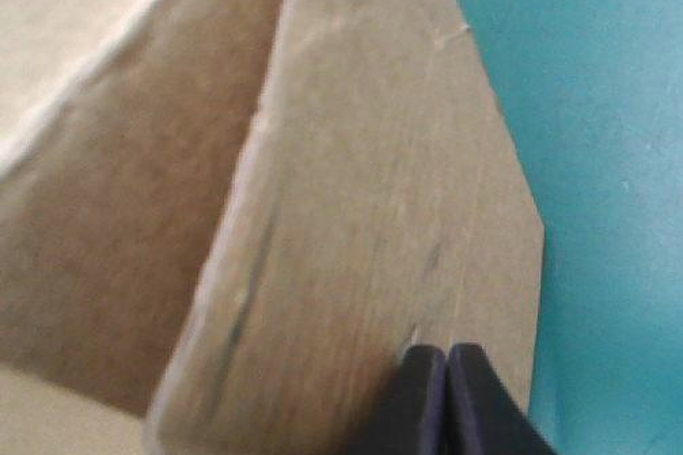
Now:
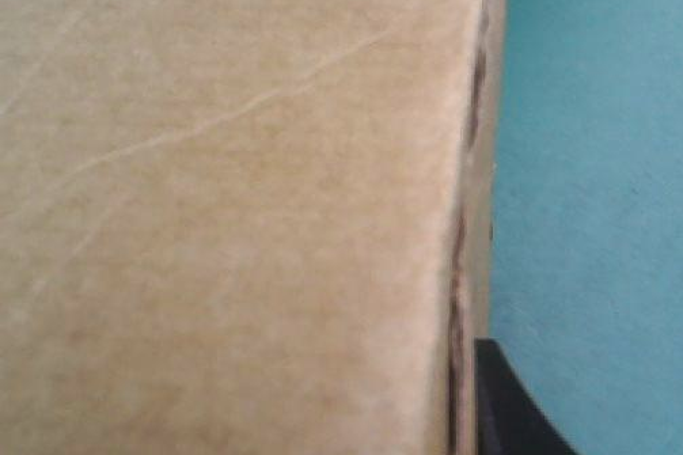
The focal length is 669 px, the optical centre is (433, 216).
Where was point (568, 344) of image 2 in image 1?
out of view
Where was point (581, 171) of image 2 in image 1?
out of view
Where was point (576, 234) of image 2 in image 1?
[679, 29]
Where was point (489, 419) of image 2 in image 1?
on the gripper
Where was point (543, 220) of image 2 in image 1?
[638, 24]
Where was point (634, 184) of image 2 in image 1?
out of view
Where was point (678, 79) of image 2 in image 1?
out of view
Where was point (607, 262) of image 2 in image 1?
out of view
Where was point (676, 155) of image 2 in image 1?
out of view
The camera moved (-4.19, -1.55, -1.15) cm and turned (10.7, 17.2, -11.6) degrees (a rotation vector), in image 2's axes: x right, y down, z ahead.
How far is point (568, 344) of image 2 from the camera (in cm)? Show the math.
Same point in image 1: out of view, so can't triangulate
Estimated depth: about 27.0 cm
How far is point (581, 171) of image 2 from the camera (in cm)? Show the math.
Same point in image 1: out of view, so can't triangulate
Estimated depth: about 29.3 cm
